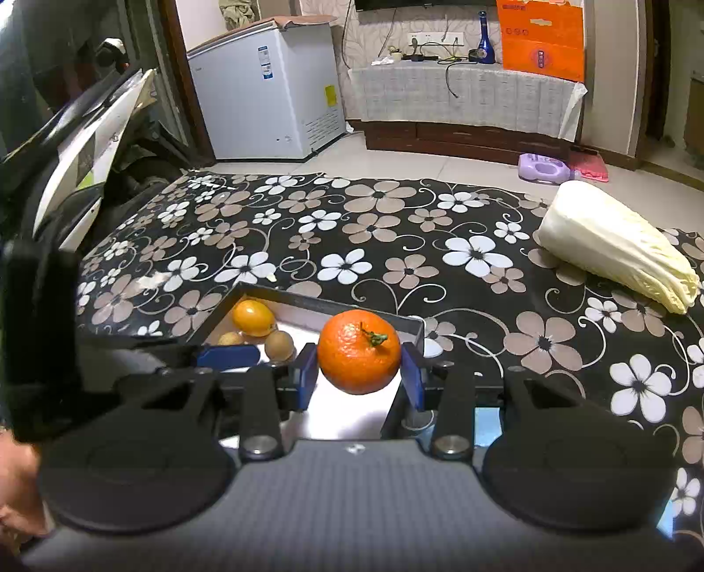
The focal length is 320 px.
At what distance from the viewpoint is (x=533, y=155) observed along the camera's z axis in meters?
1.40

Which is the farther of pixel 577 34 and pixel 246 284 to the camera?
pixel 577 34

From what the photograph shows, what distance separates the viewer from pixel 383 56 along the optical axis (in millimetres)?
1786

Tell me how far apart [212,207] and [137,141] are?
895 mm

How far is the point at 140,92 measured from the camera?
0.90 meters

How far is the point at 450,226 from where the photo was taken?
0.39m

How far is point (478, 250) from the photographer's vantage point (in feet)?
1.13

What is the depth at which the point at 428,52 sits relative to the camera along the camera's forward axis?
5.374ft

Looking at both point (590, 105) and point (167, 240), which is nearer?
point (167, 240)

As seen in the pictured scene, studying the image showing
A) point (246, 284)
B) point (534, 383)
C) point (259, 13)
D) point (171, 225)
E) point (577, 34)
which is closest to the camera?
point (534, 383)

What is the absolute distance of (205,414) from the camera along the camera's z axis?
66 mm

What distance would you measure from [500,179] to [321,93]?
1199mm

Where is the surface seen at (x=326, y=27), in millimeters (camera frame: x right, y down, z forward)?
(-194, -1546, 1648)

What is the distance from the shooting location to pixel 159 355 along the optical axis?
0.568ft

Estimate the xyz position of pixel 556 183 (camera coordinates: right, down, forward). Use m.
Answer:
(0.939, -0.411, 1.300)

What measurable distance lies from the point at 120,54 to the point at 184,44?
3.482ft

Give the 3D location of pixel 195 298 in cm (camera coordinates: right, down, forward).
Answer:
(-18.9, 3.2, 35.0)

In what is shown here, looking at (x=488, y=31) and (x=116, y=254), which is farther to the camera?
(x=488, y=31)

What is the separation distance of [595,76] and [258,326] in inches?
81.73

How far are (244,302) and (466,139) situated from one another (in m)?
1.60

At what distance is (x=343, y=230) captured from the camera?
410 mm

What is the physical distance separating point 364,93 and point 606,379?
70.58 inches

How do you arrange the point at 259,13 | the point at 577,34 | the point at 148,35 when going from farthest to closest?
the point at 259,13 → the point at 148,35 → the point at 577,34
